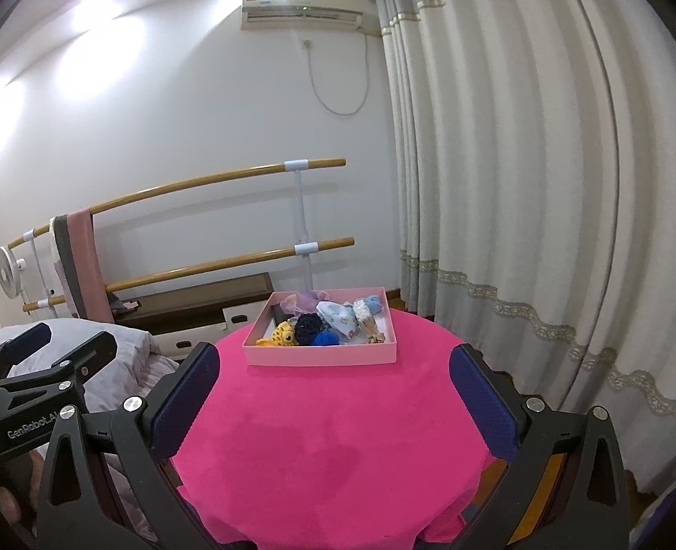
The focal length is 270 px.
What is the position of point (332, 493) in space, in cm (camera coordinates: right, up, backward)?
(-0.6, -26.9, -25.8)

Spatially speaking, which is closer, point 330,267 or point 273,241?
point 273,241

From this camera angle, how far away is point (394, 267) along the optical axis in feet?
7.152

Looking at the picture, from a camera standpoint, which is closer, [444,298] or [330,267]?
[444,298]

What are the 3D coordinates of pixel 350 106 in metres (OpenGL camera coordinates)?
(0.090, 1.147, -1.617)

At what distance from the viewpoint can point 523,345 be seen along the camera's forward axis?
3.556 feet

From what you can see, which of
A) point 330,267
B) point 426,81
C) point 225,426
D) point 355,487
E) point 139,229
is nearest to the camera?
point 355,487

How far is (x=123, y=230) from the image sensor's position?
4.672ft

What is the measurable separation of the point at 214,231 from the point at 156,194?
513 millimetres

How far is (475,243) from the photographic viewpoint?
4.033 feet

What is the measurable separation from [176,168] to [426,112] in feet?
5.030

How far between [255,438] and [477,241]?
1248 millimetres

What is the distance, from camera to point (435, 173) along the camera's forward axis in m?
1.434

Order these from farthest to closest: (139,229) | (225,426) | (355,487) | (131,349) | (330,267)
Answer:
(330,267), (139,229), (131,349), (225,426), (355,487)

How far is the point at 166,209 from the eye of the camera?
4.903 ft

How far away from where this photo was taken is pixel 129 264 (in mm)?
1515

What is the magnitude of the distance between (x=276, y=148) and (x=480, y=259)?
4.473 ft

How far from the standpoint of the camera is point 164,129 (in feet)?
4.223

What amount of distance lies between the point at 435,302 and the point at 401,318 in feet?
4.149

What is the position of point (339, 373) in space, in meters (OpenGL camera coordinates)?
(0.002, -0.180, -0.476)

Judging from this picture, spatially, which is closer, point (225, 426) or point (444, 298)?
point (225, 426)

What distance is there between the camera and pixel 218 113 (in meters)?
1.375

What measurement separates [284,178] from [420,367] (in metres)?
1.530
